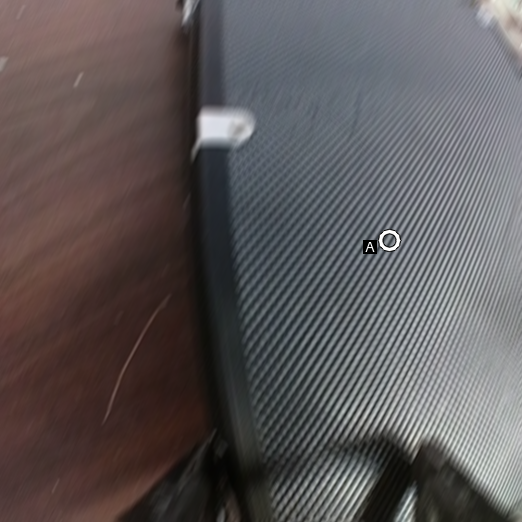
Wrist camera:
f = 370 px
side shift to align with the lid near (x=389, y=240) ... Right: 0.9 inches.
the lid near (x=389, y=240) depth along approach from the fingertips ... 1.8 inches.
